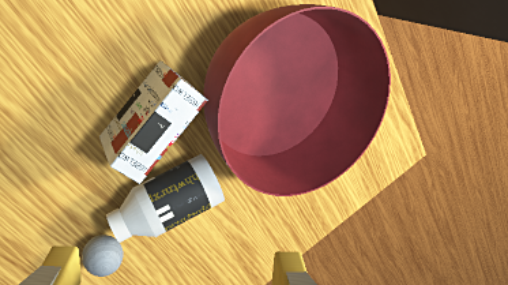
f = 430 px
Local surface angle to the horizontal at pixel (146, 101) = 90 deg
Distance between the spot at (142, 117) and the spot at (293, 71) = 175 mm
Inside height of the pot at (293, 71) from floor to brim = 65 mm
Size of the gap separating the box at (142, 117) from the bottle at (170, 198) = 28 mm
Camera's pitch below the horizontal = 53 deg
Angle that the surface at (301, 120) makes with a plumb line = 90 deg
